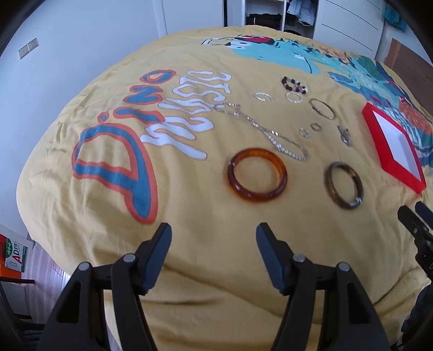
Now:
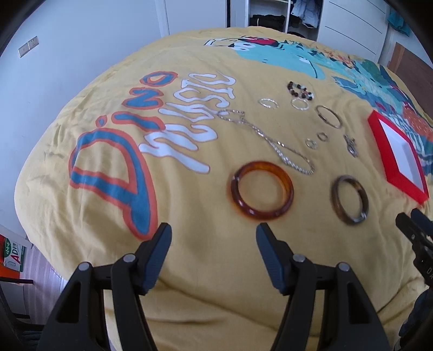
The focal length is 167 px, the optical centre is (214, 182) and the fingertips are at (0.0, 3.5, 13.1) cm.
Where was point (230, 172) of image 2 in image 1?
[227, 158]
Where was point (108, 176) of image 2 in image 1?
[110, 166]
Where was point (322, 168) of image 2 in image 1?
[316, 155]
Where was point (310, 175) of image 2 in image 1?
[304, 162]
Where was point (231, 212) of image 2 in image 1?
[227, 195]
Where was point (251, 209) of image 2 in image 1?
[247, 192]
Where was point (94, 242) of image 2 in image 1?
[96, 227]
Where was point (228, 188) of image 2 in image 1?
[225, 173]
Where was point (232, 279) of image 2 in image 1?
[229, 259]
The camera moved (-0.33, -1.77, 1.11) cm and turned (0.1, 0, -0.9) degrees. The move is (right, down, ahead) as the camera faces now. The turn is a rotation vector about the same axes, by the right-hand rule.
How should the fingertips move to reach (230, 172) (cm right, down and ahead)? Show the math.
Match in image 1: (227, 158)
Lens distortion: small
Without the rotation = (227, 158) rotated by (-0.1, 0, 0.9) degrees = (227, 159)
Shift in y = 159 - 172 = -13 px
Pixels from centre = 159 - 182 = -23 px
Depth = (focal length * move down - pixels from centre * move ahead) / shift = (167 * (-1.77) - (-23) * 1.11) / (-13) = (-295.59 - (-25.53)) / (-13) = -270.06 / (-13) = 20.8 cm
Right of the camera = (x - centre x) * depth / focal length = (230 - 214) * 20.8 / 167 = 2.0 cm
Down from the camera = (y - centre y) * depth / focal length = (172 - 182) * 20.8 / 167 = -1.2 cm
Offset = (right, down, depth) - fingertips = (2.0, -1.2, 20.8) - (0.0, 3.5, 13.1) = (2.0, -4.7, 7.7) cm
Would closing now pinch that exact spot? no
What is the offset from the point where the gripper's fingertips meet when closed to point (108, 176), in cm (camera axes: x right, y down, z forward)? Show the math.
Match in image 1: (110, 166)
Lens distortion: too large to triangulate
Estimated depth ~ 19.7 cm
Right of the camera ~ -14.7 cm
Down from the camera ~ -0.7 cm
Offset = (right, down, depth) - fingertips = (-14.7, -0.7, 19.7) - (0.0, 3.5, 13.1) = (-14.7, -4.2, 6.6) cm
Would closing now pinch that exact spot? no
